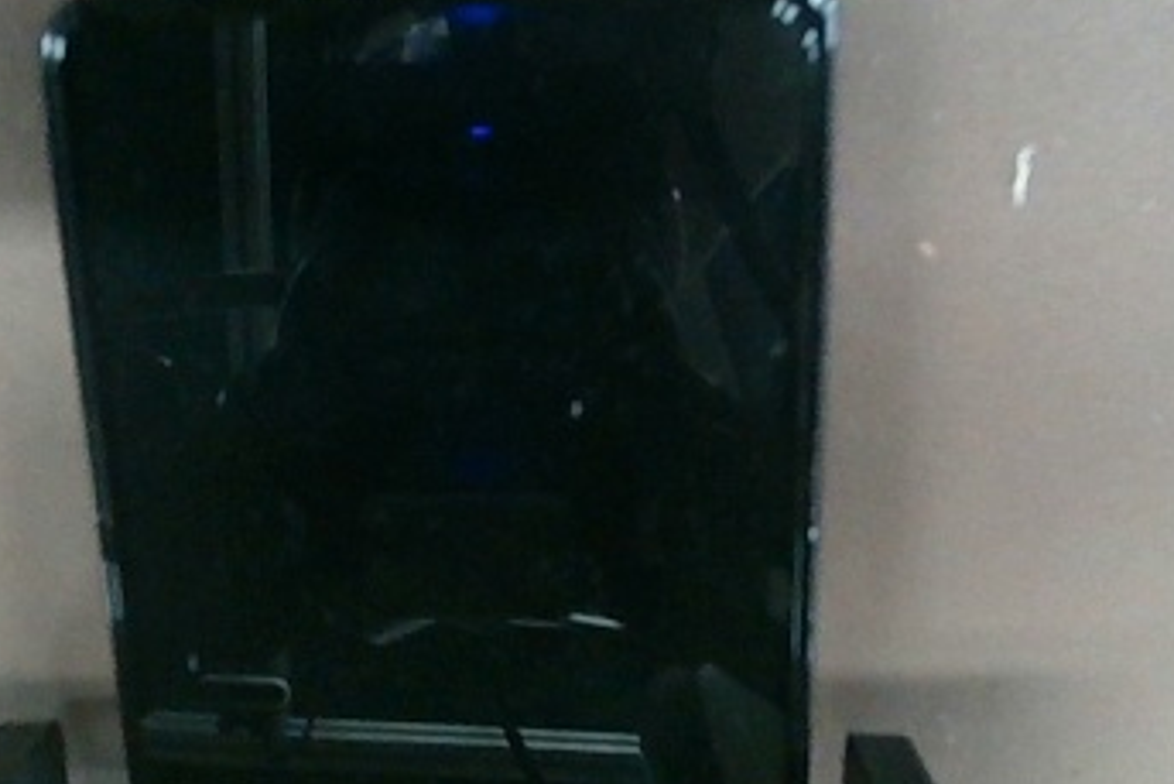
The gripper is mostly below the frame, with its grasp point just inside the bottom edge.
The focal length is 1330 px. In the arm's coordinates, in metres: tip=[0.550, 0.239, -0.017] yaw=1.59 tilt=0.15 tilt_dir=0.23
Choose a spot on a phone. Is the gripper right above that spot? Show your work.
Phone: pixel (446, 261)
Going straight down, the gripper lands at: (469, 764)
Offset right in the image ≈ 0.000 m
Offset up in the image ≈ 0.071 m
Image right, in the arm's axes = (cos(yaw), sin(yaw)) = (cos(1.59), sin(1.59)) = (-0.019, 1.000)
Image up, in the arm's axes = (-sin(yaw), cos(yaw)) = (-1.000, -0.019)
Move = offset right · image right + offset up · image up = 0.000 · (-0.019, 1.000) + 0.071 · (-1.000, -0.019) = (-0.071, -0.001) m
Goal = tip + move = (0.550, 0.239) + (-0.071, -0.001) = (0.479, 0.238) m
Length of the move = √((-0.071)² + (-0.001)²) = 0.071 m
Lined up (within 0.02 m)? 0.071 ≥ 0.02, so no
